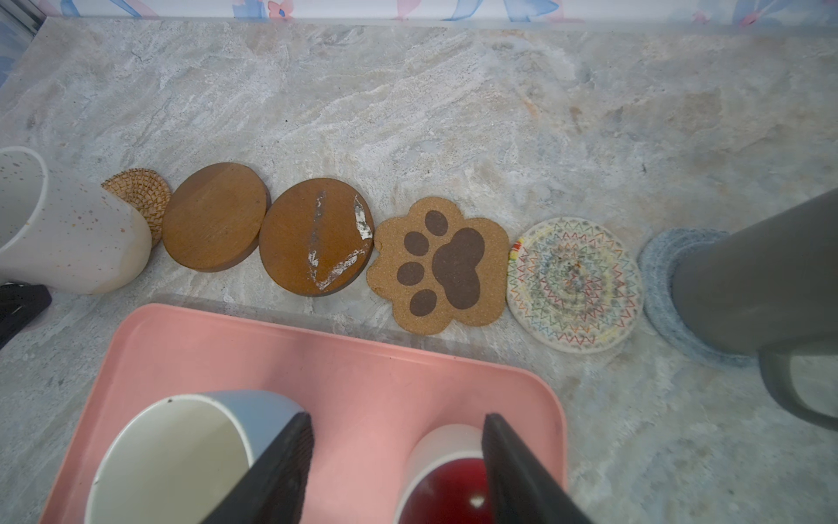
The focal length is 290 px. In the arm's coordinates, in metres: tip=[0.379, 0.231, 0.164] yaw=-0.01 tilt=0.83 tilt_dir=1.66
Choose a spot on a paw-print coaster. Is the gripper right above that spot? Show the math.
Paw-print coaster: at (437, 271)
Going straight down, the gripper lands at: (421, 401)
Offset right in the picture ≈ 0.016 m
Offset up in the picture ≈ 0.099 m
Picture right, in the arm's axes = (cos(yaw), sin(yaw)) = (cos(-0.01), sin(-0.01)) = (1.000, -0.010)
Picture up, in the arm's axes = (-sin(yaw), cos(yaw)) = (0.010, 1.000)
Move = offset right · picture right + offset up · picture up = 0.016 · (1.000, -0.010) + 0.099 · (0.010, 1.000) = (0.017, 0.099) m
Goal = tip + move = (0.379, 0.231) + (0.017, 0.099) = (0.396, 0.330) m
Length of the move = √(0.017² + 0.099²) = 0.100 m
Lined up (within 0.02 m)? 0.100 ≥ 0.02, so no
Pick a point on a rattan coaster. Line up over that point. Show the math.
Rattan coaster: at (138, 186)
Going straight down, the gripper lands at: (421, 401)
Offset right in the picture ≈ -0.307 m
Offset up in the picture ≈ 0.198 m
Picture right, in the arm's axes = (cos(yaw), sin(yaw)) = (cos(-0.01), sin(-0.01)) = (1.000, -0.010)
Picture up, in the arm's axes = (-sin(yaw), cos(yaw)) = (0.010, 1.000)
Move = offset right · picture right + offset up · picture up = -0.307 · (1.000, -0.010) + 0.198 · (0.010, 1.000) = (-0.305, 0.201) m
Goal = tip + move = (0.379, 0.231) + (-0.305, 0.201) = (0.074, 0.432) m
Length of the move = √((-0.305)² + 0.201²) = 0.365 m
Lined up to begin with (within 0.02 m)? 0.365 ≥ 0.02, so no
